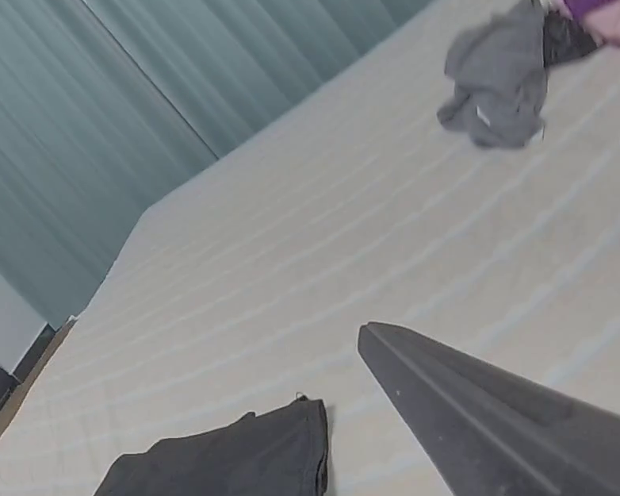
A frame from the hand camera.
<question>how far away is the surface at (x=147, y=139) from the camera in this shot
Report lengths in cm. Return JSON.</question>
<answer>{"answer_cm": 174.1}</answer>
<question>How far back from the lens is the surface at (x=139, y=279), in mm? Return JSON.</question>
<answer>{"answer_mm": 1042}</answer>
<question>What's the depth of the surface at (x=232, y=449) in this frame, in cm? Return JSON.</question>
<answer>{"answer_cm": 45.3}</answer>
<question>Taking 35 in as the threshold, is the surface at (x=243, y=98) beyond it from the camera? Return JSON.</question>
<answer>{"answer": true}</answer>
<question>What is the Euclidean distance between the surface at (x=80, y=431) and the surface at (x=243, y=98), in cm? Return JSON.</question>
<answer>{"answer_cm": 143.8}</answer>
